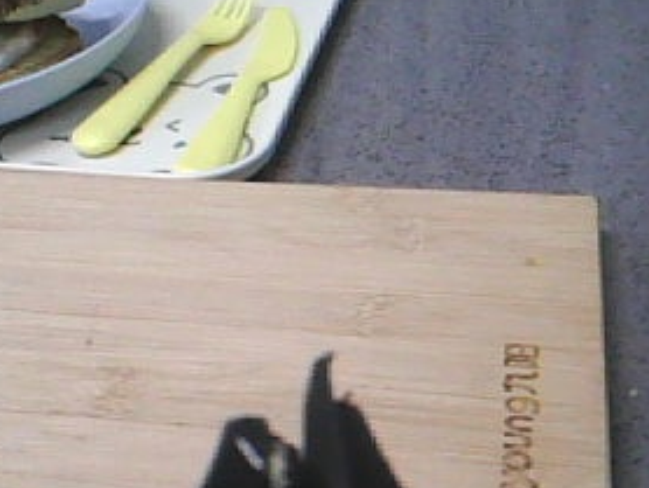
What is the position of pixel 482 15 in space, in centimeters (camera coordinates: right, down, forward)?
(8.0, -11.7, 58.5)

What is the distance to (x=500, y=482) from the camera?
0.308m

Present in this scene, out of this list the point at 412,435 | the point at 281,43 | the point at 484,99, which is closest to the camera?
the point at 412,435

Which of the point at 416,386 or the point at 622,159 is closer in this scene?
the point at 416,386

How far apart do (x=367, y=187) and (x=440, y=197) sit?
0.090 feet

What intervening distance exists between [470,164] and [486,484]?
0.187 meters

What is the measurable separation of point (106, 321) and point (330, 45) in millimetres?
242

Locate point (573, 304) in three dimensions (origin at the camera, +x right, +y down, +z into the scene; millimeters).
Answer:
(78, 19, 366)

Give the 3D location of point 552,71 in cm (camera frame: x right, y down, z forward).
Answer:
(10.5, -8.0, 53.1)

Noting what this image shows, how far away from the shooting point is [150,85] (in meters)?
0.515

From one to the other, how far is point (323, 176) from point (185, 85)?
102 mm

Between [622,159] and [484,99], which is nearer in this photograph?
[622,159]

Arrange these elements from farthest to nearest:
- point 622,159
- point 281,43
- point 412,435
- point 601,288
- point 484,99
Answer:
point 281,43, point 484,99, point 622,159, point 601,288, point 412,435

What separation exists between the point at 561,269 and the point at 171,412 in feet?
0.446

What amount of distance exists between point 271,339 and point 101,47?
0.650ft

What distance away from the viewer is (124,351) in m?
0.358

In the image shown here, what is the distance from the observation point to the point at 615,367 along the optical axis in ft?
1.201

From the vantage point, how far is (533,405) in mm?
330

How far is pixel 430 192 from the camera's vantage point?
422mm

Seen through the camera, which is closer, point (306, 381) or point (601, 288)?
point (306, 381)

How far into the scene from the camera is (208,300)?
0.378m

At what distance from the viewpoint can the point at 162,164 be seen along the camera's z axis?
1.550 feet

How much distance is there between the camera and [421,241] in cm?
39.7
